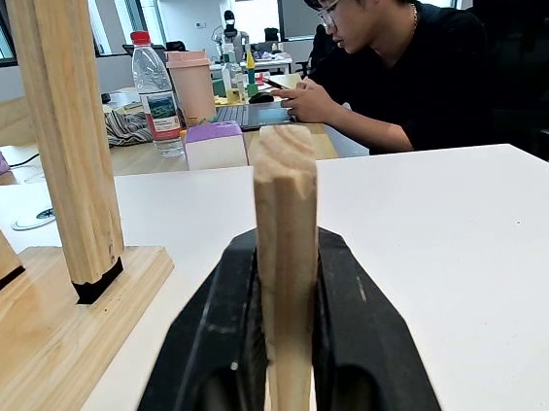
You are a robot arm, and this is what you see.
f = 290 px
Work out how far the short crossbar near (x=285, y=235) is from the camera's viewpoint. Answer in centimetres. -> 6.2 centimeters
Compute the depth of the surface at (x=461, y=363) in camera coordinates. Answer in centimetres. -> 16.8 centimeters
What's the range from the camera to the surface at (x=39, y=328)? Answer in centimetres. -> 20.2 centimeters
